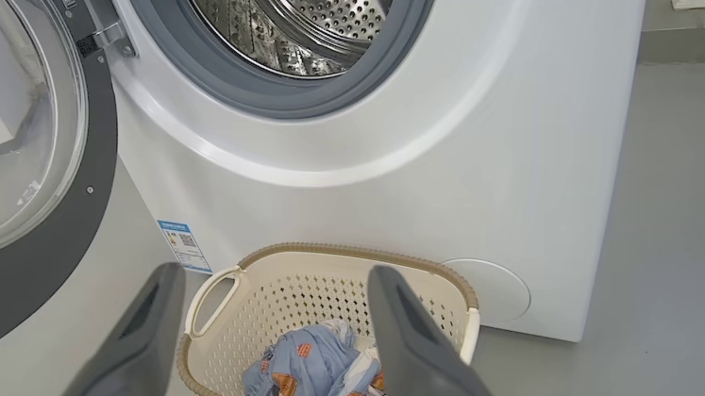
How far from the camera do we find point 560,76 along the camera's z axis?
372 millimetres

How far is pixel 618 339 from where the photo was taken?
0.567 meters

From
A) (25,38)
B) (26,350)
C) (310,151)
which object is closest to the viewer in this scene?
(25,38)

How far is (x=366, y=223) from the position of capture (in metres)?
0.540

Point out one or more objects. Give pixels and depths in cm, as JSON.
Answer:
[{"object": "small blue sticker", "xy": [181, 245], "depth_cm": 71.2}]

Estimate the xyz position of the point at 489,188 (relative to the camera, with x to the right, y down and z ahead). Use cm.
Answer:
(12.1, -0.9, 45.5)

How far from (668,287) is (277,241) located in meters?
0.468

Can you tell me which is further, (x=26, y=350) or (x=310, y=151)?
(x=26, y=350)

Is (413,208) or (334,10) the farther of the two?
(334,10)

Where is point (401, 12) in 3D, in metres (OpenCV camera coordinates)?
(0.038, -0.150, 0.392)

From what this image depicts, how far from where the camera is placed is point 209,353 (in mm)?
500

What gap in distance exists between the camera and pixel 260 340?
57.7 cm

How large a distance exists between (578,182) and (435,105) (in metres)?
0.131

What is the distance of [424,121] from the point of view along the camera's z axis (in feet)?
1.478

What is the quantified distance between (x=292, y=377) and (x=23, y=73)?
1.373 ft

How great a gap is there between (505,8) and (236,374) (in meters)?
0.462

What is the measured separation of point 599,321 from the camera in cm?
58.9

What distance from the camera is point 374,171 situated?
494 mm
